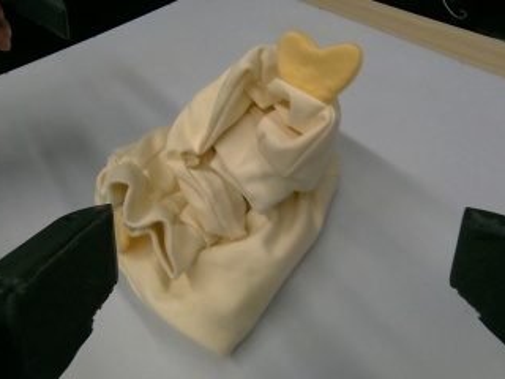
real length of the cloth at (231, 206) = 17.0 cm
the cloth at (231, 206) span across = 11.6 cm
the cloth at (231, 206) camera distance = 20.7 cm
